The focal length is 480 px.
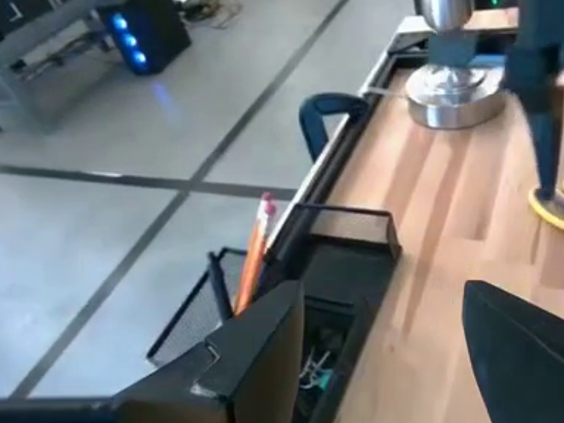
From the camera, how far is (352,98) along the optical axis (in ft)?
2.07

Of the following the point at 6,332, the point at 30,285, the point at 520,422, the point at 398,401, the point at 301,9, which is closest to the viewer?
the point at 520,422

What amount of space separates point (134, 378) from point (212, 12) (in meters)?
3.31

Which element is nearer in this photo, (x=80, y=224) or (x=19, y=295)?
(x=19, y=295)

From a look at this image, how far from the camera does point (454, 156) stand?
533mm

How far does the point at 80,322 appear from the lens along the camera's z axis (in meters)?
1.86

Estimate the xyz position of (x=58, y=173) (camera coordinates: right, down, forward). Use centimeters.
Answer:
(-122.1, -21.0, 283.0)

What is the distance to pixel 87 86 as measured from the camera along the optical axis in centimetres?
367.5

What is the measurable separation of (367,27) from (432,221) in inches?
111.44

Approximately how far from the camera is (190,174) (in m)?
2.38

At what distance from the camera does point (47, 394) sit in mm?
1650

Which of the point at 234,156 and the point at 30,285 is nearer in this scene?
the point at 30,285

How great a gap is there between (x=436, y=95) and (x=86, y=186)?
235.0cm

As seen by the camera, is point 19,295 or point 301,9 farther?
point 301,9

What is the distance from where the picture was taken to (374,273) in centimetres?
44.7

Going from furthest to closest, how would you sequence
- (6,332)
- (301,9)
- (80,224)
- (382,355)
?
(301,9) > (80,224) > (6,332) > (382,355)

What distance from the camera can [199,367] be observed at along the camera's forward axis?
67 mm

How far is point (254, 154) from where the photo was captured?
2.34 m

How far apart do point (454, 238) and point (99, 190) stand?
2.35 m

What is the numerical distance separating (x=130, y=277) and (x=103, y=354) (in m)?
0.34

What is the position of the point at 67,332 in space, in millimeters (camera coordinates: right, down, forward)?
(-772, 441, 1842)

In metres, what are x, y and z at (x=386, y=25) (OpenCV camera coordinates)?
(0.654, -1.155, 2.923)

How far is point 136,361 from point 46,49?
2745 millimetres
